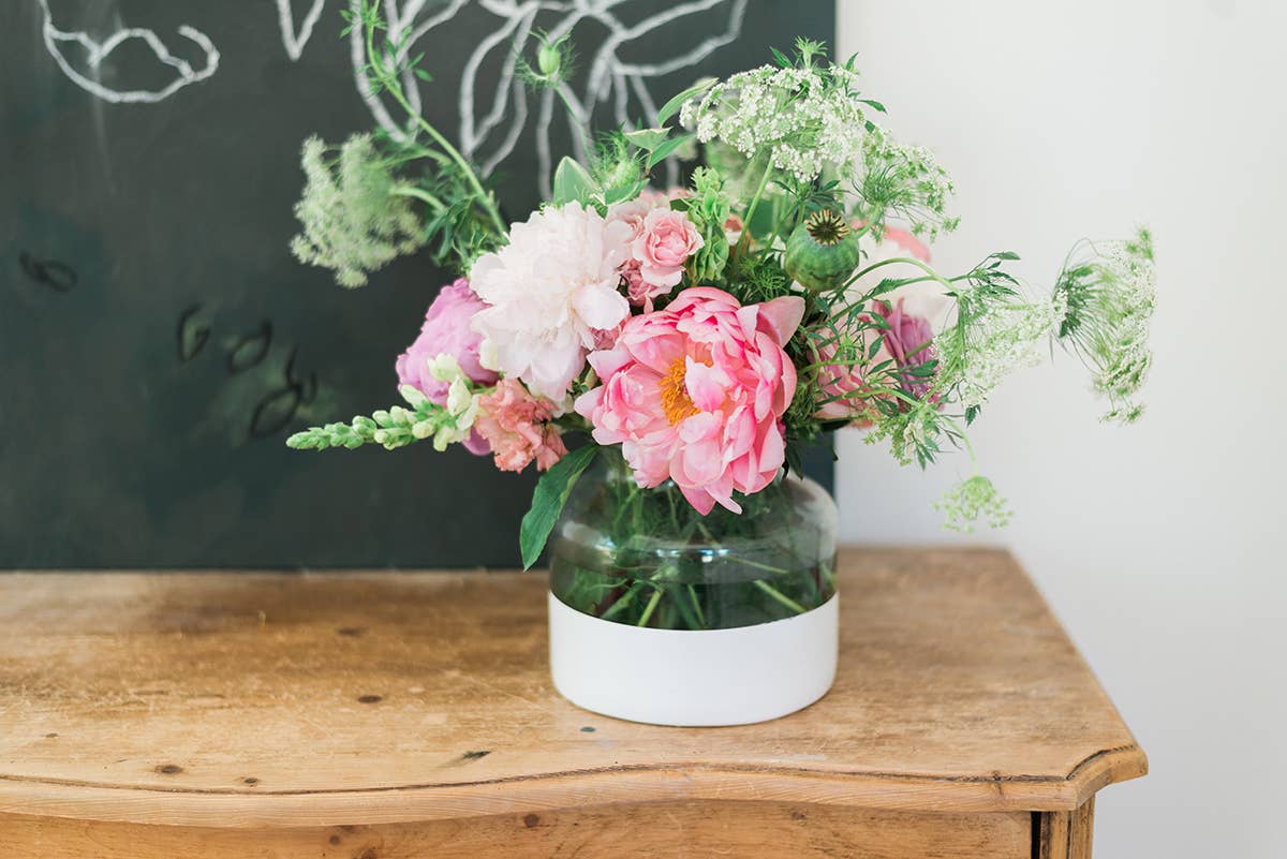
Query: Measure longest side of the white painted vase base at column 694, row 666.
a. 7.3 inches
b. 13.4 inches
Result: a
Query: Width of the glass vase at column 691, row 600 greater than 6 inches?
a. No
b. Yes
Result: b
Query: What would you say the width of the white peony at column 549, row 296 is?
a. 4.3 inches
b. 2.8 inches
Result: a
Query: Judging by the image, how wide do you think the green poppy pod at column 822, row 252 is?
a. 3.2 inches
b. 1.8 inches
Result: b
Query: Quick check: width of the pink peony at column 699, row 395?
a. 5.4 inches
b. 3.8 inches
Result: a
Query: Compute the norm of the vector from the green stem at column 429, row 130 to the pink peony at column 699, row 395.
a. 5.6 inches
b. 8.4 inches
c. 12.5 inches
Result: c
Query: Which of the green stem at column 429, row 130 and the pink peony at column 699, row 395 is the camera farther from?
a. the green stem
b. the pink peony
Result: a
